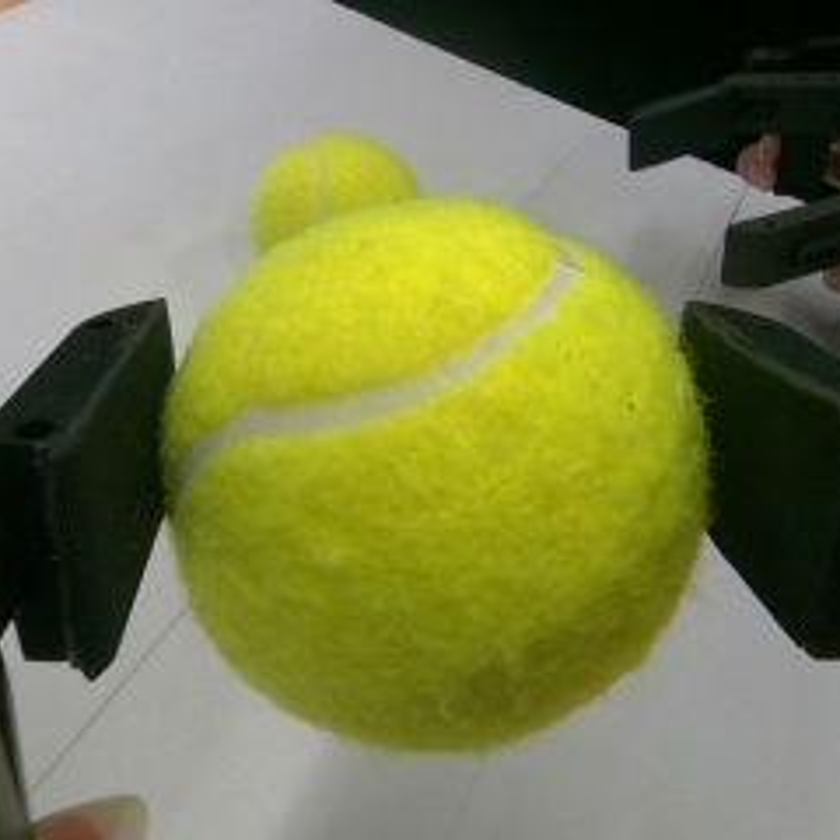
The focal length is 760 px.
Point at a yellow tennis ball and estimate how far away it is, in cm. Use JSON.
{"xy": [439, 467], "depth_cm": 7.4}
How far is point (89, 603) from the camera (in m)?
0.079
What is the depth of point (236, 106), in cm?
39.7
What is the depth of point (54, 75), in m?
0.383
